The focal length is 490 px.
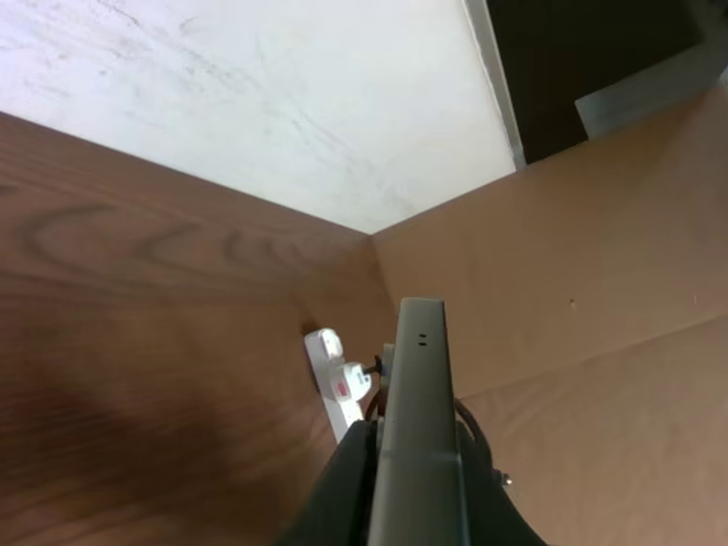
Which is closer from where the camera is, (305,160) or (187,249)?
(187,249)

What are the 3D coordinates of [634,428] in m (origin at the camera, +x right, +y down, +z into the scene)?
(0.508, 0.293, 0.877)

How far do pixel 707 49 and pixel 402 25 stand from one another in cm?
72.6

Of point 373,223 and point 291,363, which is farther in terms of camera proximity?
point 373,223

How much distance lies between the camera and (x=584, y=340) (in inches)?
36.39

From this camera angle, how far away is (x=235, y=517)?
462mm

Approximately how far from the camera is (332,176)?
0.738 m

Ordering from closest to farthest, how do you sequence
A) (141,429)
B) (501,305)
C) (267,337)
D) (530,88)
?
(141,429) → (267,337) → (530,88) → (501,305)

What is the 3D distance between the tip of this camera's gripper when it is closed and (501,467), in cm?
98.3

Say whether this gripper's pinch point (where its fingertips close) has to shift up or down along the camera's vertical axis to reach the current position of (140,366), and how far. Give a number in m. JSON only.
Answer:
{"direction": "down", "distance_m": 0.045}

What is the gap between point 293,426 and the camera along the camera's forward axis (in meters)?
0.598

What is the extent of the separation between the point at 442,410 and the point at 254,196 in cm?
66.8

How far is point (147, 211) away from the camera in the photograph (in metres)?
0.512

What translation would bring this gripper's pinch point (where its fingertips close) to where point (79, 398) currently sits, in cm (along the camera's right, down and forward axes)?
(-21.2, 5.7, 27.9)

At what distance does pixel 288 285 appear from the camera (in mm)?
715

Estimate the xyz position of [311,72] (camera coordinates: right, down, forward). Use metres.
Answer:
(-0.049, -0.192, 0.476)

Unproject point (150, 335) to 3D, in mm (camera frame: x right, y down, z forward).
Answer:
(-188, 56, 456)

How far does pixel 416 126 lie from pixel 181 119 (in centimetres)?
30.5

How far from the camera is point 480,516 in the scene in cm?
6.0

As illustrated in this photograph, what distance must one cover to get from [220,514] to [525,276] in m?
0.729

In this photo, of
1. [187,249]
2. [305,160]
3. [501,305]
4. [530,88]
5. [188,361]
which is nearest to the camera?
[188,361]

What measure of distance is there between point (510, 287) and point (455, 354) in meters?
0.182

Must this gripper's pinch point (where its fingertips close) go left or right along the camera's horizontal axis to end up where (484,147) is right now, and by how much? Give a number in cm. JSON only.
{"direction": "right", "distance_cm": 19.6}

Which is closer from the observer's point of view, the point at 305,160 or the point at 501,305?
the point at 305,160

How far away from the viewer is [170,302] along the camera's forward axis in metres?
0.492

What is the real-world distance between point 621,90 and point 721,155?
22.1 cm

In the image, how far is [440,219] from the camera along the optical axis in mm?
1070
